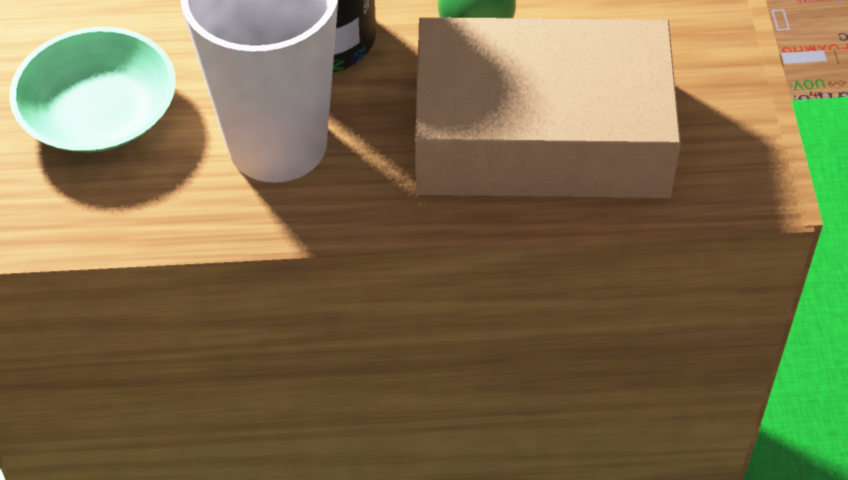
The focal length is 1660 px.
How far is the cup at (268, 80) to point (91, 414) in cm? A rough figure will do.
Close to 26 centimetres.

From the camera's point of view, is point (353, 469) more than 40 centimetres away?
Yes

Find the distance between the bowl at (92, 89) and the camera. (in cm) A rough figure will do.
89 centimetres from the camera.

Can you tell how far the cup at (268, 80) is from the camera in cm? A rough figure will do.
The depth is 78 centimetres.

